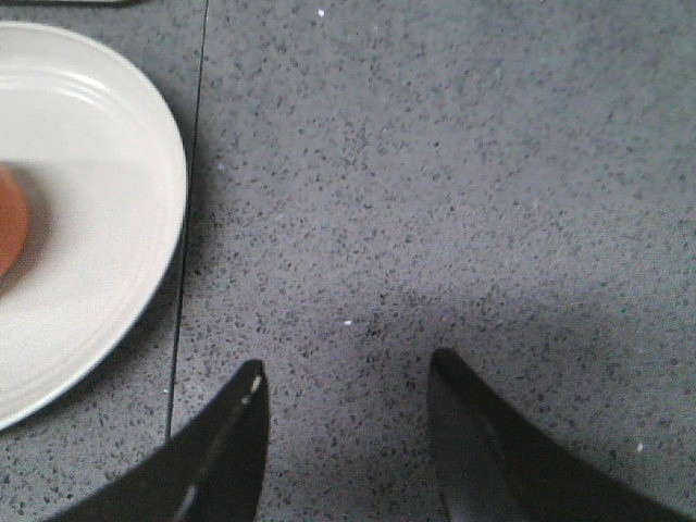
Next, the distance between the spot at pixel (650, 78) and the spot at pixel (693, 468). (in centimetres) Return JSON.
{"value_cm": 19.5}
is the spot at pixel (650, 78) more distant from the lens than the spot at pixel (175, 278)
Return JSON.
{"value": true}
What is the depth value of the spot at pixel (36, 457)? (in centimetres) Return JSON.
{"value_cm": 21.5}
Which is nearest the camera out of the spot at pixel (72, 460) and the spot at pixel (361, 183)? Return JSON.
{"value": "spot at pixel (72, 460)"}
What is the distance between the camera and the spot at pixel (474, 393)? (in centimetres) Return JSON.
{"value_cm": 9.3}
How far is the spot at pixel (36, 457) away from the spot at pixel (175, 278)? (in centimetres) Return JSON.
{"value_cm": 8.8}
